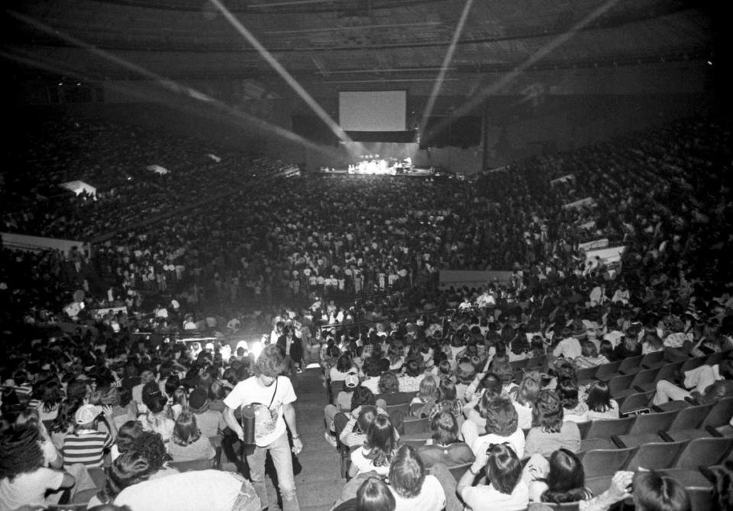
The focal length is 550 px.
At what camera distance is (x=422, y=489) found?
10.3 ft

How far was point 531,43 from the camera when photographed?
94.2 ft

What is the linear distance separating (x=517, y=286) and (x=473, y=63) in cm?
2149

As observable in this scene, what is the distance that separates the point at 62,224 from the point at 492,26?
2172cm

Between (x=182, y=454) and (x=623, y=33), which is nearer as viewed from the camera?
(x=182, y=454)

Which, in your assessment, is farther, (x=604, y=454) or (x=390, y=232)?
(x=390, y=232)

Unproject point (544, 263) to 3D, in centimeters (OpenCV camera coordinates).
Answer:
(502, 21, 1557)

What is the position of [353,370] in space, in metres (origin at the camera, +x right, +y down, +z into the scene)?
(-0.17, 1.43, 6.86)

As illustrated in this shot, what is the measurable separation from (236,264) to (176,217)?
773cm

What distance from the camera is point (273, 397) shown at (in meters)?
4.23

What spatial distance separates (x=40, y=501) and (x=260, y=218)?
59.2 ft

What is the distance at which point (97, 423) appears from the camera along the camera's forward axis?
471cm

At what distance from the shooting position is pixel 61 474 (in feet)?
11.8

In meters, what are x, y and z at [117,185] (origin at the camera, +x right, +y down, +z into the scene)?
(-11.41, -3.18, 25.33)

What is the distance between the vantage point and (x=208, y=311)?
14.9 meters

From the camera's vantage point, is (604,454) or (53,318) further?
(53,318)

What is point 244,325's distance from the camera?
41.8 feet

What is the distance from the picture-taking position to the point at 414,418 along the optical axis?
18.0ft

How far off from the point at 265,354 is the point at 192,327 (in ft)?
29.1

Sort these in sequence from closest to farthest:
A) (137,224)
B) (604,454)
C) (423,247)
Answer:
(604,454) → (423,247) → (137,224)

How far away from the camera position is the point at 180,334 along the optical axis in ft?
39.4

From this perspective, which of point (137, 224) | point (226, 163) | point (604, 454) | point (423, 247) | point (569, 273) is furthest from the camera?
point (226, 163)

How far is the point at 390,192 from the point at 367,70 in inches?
418
